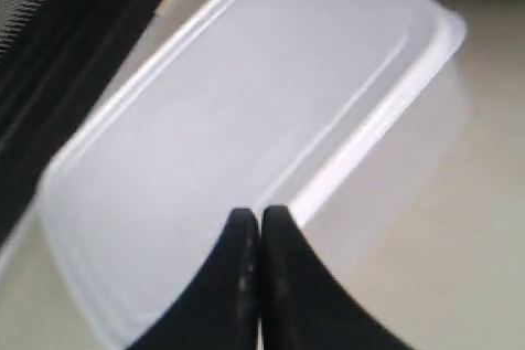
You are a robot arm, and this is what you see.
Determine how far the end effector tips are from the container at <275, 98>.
4.6 in
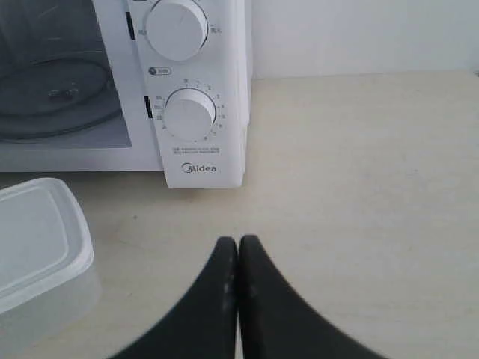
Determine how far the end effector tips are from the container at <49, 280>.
7.8 in
